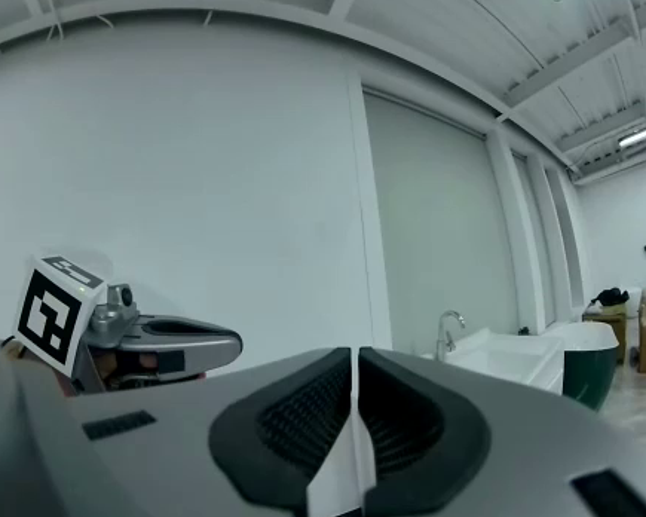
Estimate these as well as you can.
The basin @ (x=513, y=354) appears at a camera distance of 87.7 cm.
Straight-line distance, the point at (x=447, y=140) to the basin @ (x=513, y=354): 168.5 cm.
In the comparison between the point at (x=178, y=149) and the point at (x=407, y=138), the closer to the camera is the point at (x=178, y=149).
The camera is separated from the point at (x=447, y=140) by 158.0 cm.
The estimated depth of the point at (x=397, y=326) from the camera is 115.8 cm.
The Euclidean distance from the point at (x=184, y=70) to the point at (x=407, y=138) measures 143.8 cm.
